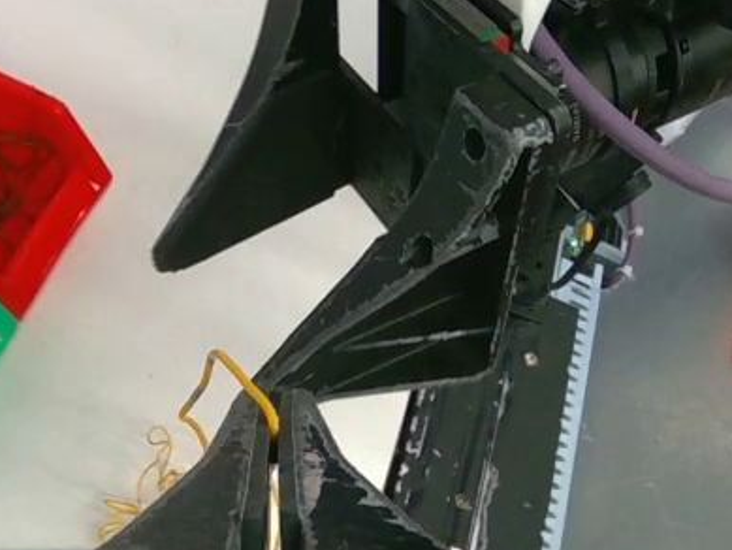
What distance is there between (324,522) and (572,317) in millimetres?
604

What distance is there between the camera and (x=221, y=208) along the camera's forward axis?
0.280m

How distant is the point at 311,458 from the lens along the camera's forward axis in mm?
104

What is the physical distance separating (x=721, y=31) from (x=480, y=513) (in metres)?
0.391

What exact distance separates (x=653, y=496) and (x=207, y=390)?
0.344 m

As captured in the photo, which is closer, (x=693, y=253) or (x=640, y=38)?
(x=640, y=38)

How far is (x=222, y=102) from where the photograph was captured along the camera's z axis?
625 millimetres

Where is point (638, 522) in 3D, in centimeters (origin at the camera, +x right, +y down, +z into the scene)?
(19.8, 18.1, 61.1)

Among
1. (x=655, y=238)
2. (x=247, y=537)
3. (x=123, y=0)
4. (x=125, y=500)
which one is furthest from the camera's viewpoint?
(x=655, y=238)

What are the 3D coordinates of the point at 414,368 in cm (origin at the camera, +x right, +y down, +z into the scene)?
(1.4, 2.9, 25.1)

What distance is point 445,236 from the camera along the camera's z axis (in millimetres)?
210

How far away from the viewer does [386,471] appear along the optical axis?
553mm

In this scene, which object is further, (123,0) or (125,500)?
(123,0)

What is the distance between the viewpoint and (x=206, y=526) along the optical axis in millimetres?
81

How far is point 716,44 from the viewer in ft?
0.840

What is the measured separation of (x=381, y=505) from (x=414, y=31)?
0.162 m

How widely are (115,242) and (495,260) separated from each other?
0.380 meters

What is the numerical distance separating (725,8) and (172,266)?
0.620 ft

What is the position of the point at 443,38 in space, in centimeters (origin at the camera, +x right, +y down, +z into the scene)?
(1.9, -6.0, 21.3)

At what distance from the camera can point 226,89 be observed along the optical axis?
631mm

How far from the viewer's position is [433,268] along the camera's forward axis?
0.717 feet

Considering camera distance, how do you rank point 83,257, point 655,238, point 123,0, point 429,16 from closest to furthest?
1. point 429,16
2. point 83,257
3. point 123,0
4. point 655,238
